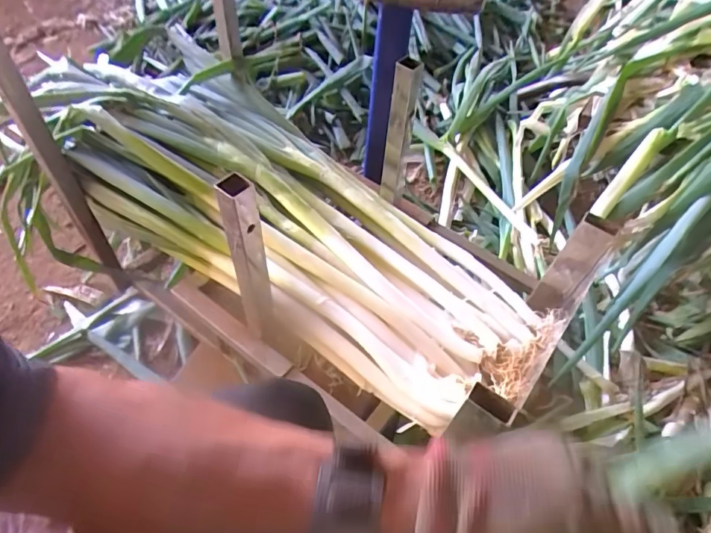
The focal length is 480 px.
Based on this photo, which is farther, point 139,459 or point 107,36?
point 107,36

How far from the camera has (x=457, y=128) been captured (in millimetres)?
1281

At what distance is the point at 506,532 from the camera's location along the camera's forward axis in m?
0.23

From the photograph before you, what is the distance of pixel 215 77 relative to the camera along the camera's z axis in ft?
2.82

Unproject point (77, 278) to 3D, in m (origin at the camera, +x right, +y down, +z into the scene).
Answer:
(-0.598, 0.025, 1.033)

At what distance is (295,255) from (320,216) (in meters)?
0.06

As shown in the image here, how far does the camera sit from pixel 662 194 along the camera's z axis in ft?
2.72

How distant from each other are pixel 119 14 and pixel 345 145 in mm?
1343

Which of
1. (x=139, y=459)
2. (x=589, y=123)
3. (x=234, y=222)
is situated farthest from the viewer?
(x=589, y=123)

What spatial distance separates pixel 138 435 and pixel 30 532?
116 millimetres

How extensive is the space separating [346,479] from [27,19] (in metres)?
2.37

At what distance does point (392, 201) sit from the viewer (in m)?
0.70

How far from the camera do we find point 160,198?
0.63 m

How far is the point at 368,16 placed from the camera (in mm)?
1810

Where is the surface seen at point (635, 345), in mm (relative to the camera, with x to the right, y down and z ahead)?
(568, 160, 955)

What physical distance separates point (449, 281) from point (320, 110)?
965mm

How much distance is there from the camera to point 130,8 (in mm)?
1935

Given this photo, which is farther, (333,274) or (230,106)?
(230,106)

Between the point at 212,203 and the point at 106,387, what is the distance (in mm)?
376

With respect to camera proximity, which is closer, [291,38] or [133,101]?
[133,101]

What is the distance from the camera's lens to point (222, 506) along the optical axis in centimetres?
26.0

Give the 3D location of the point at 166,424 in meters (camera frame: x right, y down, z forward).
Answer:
(-0.104, 0.087, 0.263)

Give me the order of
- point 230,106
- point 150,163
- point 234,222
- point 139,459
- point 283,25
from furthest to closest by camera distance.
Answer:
point 283,25 → point 230,106 → point 150,163 → point 234,222 → point 139,459
